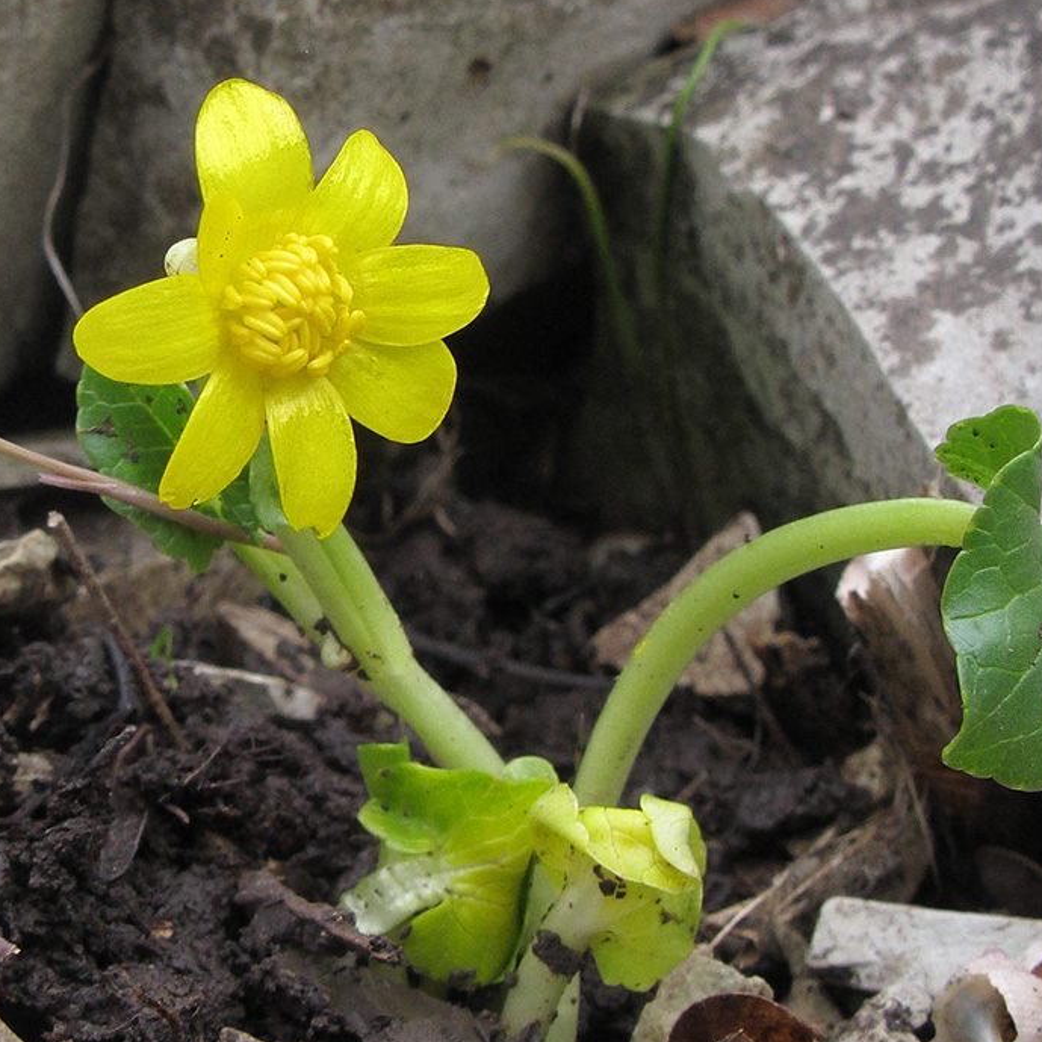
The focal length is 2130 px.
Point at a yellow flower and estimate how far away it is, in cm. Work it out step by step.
Position in the image: (291, 312)
Edge pixels: (291, 108), (291, 525)
Apparent size = 525 − 108 = 417 px
Real size ≈ 2.6 cm
Depth = focal length × real size ÷ apparent size = 2130 × 2.6 ÷ 417 = 13.3 cm
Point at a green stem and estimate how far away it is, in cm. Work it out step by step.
Position in the image: (732, 599)
Edge pixels: (575, 778), (962, 502)
Apparent size = √((962 − 575)² + (778 − 502)²) = 475 px
Real size ≈ 3.1 cm
Depth = focal length × real size ÷ apparent size = 2130 × 3.1 ÷ 475 = 13.9 cm
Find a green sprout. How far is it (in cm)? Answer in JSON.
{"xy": [472, 808], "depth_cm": 14.4}
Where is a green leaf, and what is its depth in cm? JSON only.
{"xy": [1020, 620], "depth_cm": 13.0}
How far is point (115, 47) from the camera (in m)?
0.20
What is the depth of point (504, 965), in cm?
14.9
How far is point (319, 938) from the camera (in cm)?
14.6
